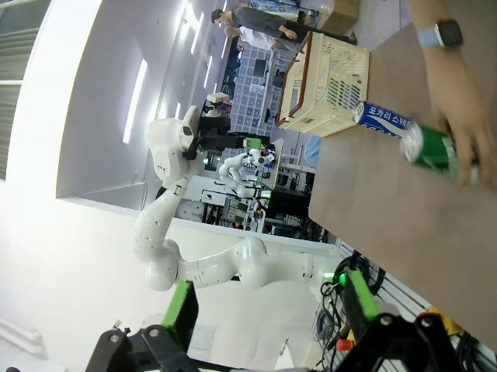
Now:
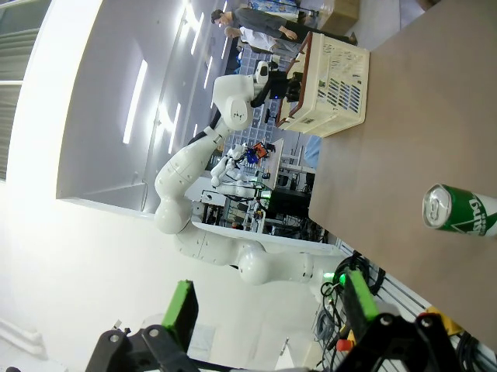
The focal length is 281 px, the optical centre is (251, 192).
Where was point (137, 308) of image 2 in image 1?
[136, 308]
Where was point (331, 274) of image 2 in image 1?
[331, 274]
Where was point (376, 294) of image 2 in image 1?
[376, 293]
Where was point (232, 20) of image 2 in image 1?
[232, 20]
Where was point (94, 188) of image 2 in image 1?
[94, 188]
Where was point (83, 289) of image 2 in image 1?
[83, 289]
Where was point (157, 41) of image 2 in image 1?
[157, 40]
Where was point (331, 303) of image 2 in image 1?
[330, 303]
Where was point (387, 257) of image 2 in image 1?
[387, 258]
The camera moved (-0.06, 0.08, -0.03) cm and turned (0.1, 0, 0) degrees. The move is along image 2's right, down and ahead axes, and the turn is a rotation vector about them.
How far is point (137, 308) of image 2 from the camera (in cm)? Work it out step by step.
In image 1: (136, 308)
Lens distortion: too large to triangulate
Depth by eye ≈ 191.6 cm
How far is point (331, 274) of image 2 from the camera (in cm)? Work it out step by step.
In image 1: (331, 274)
Lens distortion: too large to triangulate
Depth by eye ≈ 92.8 cm
